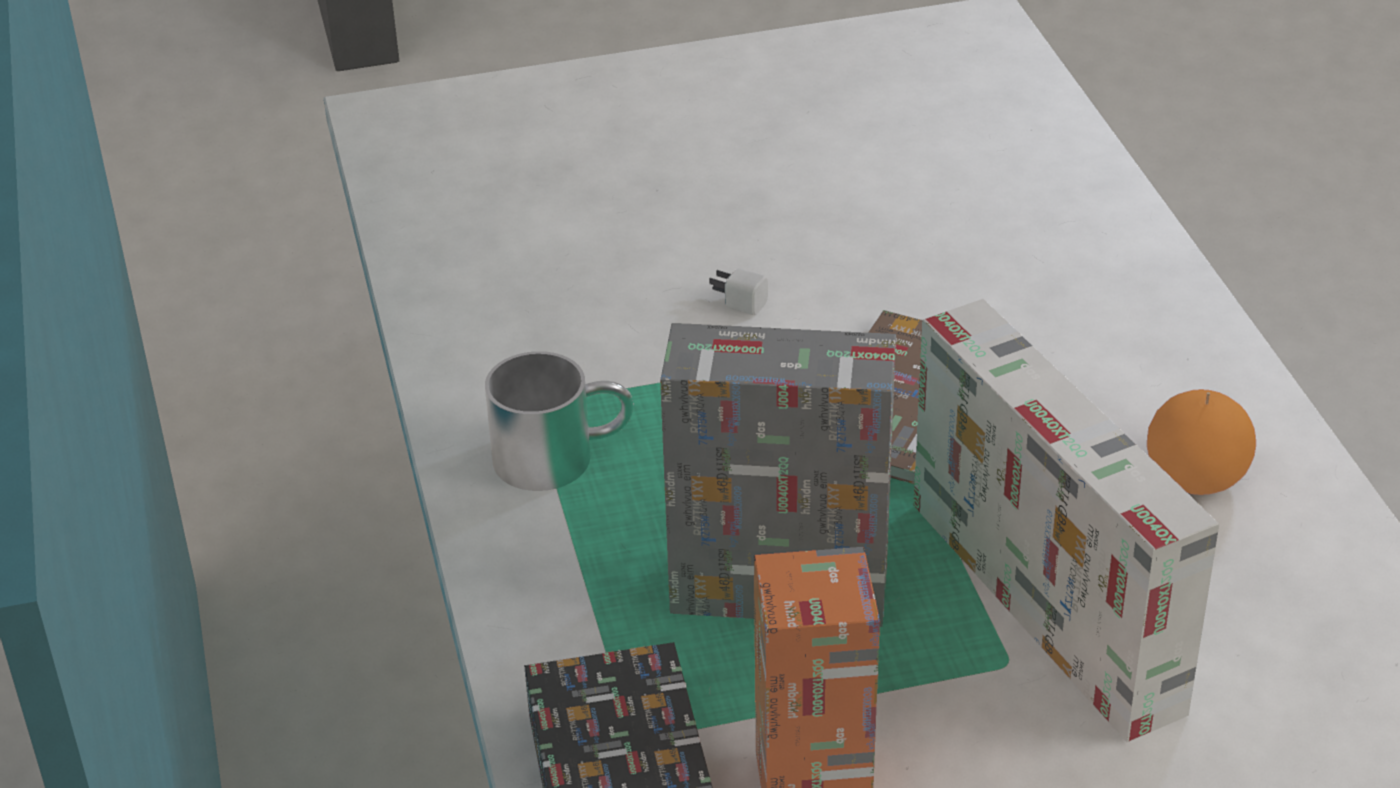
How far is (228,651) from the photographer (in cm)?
254.2

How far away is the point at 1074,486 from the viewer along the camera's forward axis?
1.547 meters

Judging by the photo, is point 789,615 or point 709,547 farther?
point 709,547

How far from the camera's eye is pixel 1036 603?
5.415ft

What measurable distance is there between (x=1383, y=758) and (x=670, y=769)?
48.7 centimetres

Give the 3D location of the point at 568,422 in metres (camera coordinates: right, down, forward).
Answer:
(-0.101, 0.022, 1.779)

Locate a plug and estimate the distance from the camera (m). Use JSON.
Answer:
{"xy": [742, 290], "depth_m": 1.964}

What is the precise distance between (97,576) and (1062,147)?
110.5 centimetres

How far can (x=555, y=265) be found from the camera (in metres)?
2.042

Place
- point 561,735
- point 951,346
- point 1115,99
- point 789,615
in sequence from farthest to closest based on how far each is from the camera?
point 1115,99, point 951,346, point 561,735, point 789,615

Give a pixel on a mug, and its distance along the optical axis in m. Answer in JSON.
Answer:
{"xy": [550, 434], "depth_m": 1.776}

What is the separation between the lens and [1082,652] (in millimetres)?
1611

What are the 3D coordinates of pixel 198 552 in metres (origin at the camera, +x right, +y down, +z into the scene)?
(-0.575, 0.182, 2.666)

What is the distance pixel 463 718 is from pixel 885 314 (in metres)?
0.765

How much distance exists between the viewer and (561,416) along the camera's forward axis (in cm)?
177.1

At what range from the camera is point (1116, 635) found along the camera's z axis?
5.114 feet

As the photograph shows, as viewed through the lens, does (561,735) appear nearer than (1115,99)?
Yes

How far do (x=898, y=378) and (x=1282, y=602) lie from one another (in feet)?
1.197

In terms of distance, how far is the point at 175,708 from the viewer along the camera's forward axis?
188.3cm
